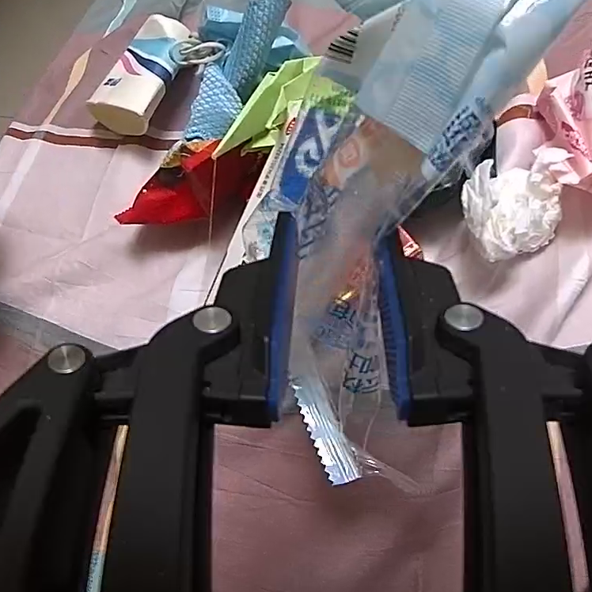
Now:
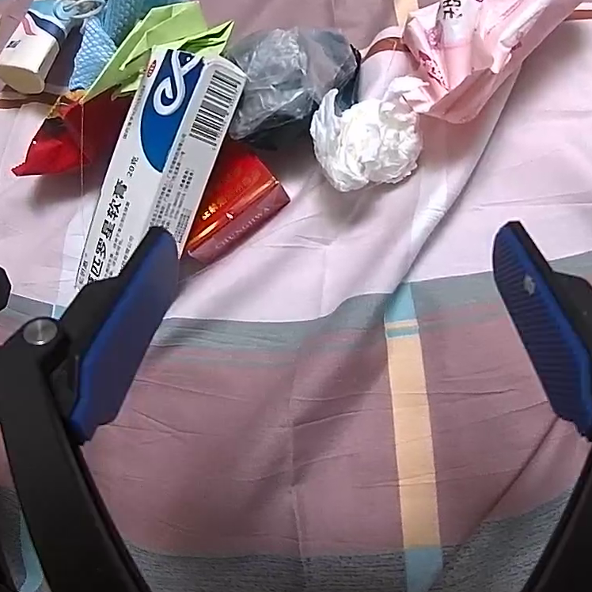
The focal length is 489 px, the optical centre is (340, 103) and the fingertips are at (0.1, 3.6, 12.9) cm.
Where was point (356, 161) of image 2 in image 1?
[507, 232]
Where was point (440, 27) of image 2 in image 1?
[580, 97]
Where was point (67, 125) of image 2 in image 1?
[190, 177]
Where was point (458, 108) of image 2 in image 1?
out of view
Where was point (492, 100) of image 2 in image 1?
out of view
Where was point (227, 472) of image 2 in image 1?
[350, 540]
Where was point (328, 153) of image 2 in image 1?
[482, 224]
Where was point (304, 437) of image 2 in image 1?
[441, 505]
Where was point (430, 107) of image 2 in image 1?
[578, 179]
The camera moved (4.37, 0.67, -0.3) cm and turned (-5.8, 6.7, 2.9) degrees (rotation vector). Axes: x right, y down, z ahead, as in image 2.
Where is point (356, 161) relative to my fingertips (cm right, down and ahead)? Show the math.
Match in image 1: (507, 232)
Lens distortion: too large to triangulate
Depth ≈ 21.1 cm
Right of the camera = (x - centre x) * depth / focal length = (356 - 340) * 21.1 / 489 = 0.7 cm
Down from the camera = (y - centre y) * depth / focal length = (161 - 103) * 21.1 / 489 = 2.5 cm
From the fingertips = (right, down, depth) - fingertips = (0.7, 2.5, 21.1) - (0.1, 3.6, 12.9) = (0.6, -1.1, 8.2) cm
Would closing now pinch that exact spot? no
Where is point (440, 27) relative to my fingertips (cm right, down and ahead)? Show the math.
Match in image 1: (580, 97)
Lens distortion: too large to triangulate
Depth ≈ 24.0 cm
Right of the camera = (x - centre x) * depth / focal length = (440 - 340) * 24.0 / 489 = 4.9 cm
Down from the camera = (y - centre y) * depth / focal length = (27 - 103) * 24.0 / 489 = -3.7 cm
From the fingertips = (right, down, depth) - fingertips = (4.9, -3.7, 24.0) - (0.1, 3.6, 12.9) = (4.8, -7.3, 11.1) cm
Would closing now pinch that exact spot? no
